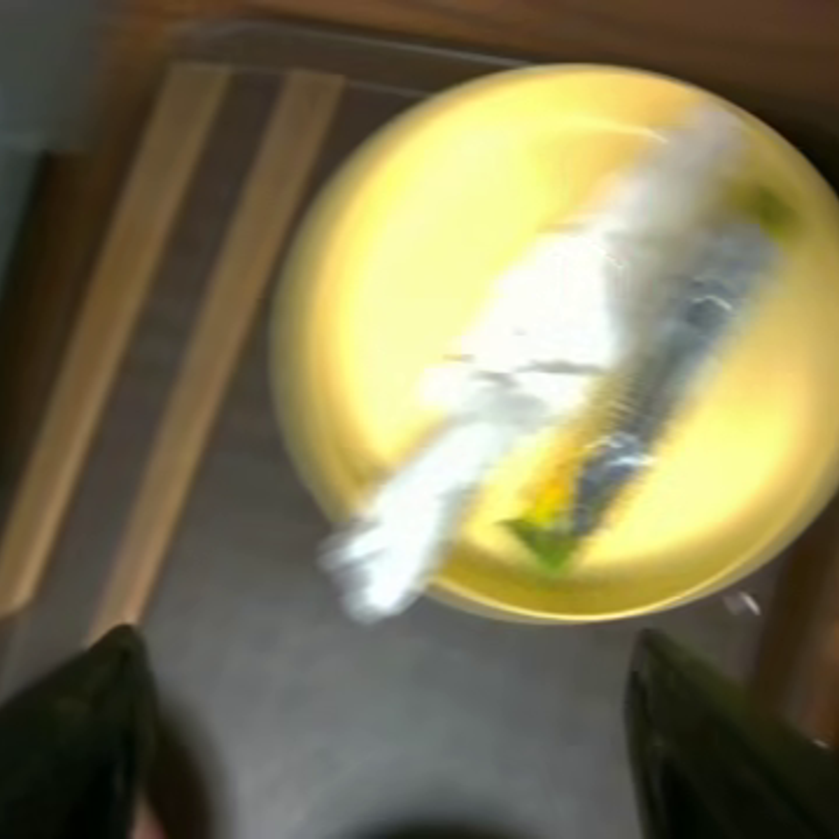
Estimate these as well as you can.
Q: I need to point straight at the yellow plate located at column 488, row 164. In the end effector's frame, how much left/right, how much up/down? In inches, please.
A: Right: 1.5 inches, then up: 1.6 inches
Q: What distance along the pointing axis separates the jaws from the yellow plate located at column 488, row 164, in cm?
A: 21.3 centimetres
